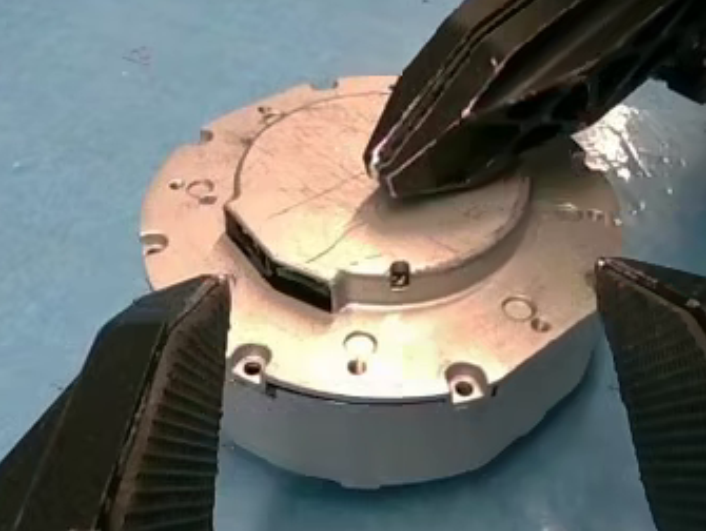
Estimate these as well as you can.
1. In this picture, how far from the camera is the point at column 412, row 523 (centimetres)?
15.6 centimetres
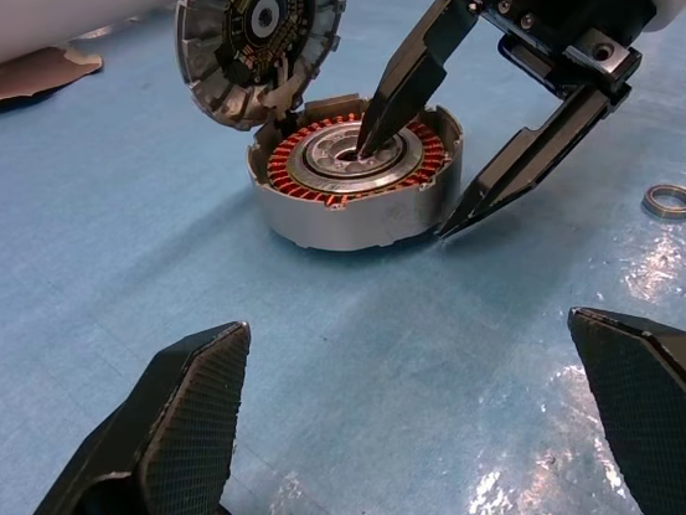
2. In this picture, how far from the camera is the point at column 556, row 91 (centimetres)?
17.7 centimetres
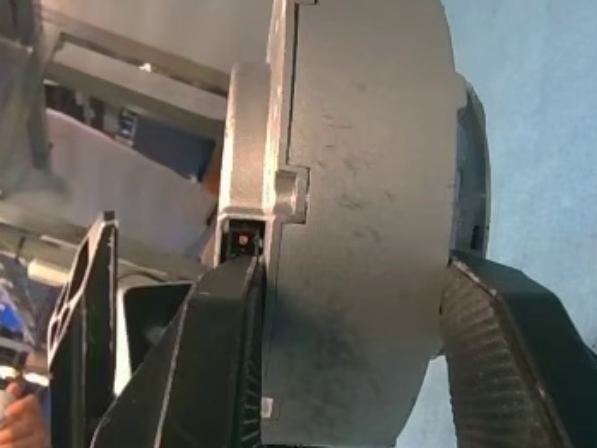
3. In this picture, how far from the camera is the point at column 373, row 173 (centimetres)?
9.6 centimetres
